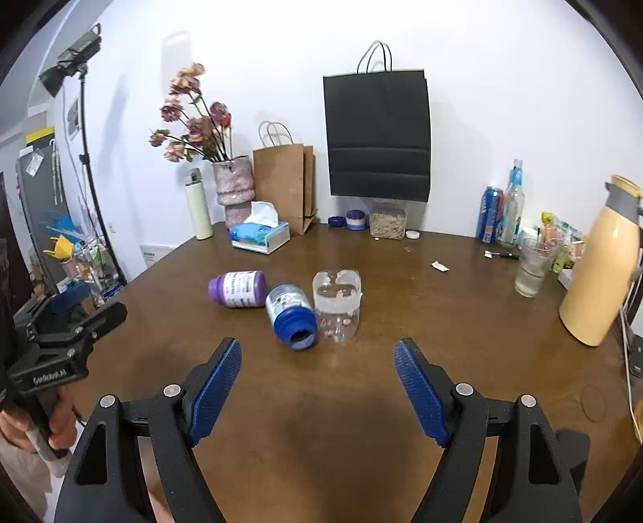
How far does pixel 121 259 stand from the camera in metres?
1.44

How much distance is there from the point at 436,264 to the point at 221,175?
0.66 m

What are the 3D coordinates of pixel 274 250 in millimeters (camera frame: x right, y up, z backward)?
(-111, 59, -634)

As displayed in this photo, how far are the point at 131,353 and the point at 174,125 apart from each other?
88.2cm

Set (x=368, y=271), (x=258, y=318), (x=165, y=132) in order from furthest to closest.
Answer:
(x=165, y=132) → (x=368, y=271) → (x=258, y=318)

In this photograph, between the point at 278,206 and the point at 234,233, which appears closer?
the point at 234,233

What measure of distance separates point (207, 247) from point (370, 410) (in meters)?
0.64

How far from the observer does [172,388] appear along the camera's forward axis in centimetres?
7.1

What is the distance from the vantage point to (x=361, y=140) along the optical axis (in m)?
0.52

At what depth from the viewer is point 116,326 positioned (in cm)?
14.4

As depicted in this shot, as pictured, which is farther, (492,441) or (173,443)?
(492,441)

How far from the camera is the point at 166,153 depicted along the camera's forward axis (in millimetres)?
589

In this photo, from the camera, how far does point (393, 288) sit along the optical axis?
0.46 meters

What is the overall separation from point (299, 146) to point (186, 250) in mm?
459

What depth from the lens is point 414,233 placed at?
2.160 feet

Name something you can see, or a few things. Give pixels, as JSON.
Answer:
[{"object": "upside-down clear cup", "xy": [336, 305]}]

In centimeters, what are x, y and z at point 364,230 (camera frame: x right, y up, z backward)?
(13.8, 12.6, -71.7)

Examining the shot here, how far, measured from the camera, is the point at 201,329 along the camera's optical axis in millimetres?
392
